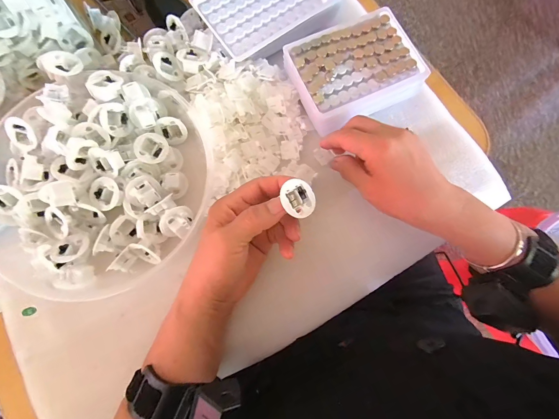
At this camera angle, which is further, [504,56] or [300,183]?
[504,56]

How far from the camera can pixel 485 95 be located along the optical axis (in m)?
1.114

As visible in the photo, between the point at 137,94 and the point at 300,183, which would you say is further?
the point at 137,94

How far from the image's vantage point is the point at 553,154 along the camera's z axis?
1.041 meters

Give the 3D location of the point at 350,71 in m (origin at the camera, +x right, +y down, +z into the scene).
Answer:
(0.076, -0.147, 0.304)

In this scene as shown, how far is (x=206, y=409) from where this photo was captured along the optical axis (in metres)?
0.210

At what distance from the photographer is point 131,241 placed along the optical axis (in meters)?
0.307

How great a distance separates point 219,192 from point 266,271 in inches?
3.85

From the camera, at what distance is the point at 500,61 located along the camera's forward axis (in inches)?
45.37

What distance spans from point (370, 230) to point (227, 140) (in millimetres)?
183

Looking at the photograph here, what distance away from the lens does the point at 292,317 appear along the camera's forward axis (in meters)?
0.299

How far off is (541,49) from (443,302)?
1.414m

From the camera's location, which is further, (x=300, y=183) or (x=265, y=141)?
(x=265, y=141)

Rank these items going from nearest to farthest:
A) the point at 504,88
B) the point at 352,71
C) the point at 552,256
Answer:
the point at 552,256
the point at 352,71
the point at 504,88

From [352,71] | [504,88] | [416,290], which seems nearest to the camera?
[352,71]

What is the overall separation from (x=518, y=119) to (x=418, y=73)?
1.156m

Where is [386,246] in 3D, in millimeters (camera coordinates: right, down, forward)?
(117, 41, 304)

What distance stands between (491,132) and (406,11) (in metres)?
0.643

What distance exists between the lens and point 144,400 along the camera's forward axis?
0.742 feet

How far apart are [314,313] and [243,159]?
0.184 m

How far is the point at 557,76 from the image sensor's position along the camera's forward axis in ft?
3.644

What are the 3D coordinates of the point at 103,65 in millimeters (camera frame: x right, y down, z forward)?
(-212, -175, 361)

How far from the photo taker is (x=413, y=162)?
0.765 feet
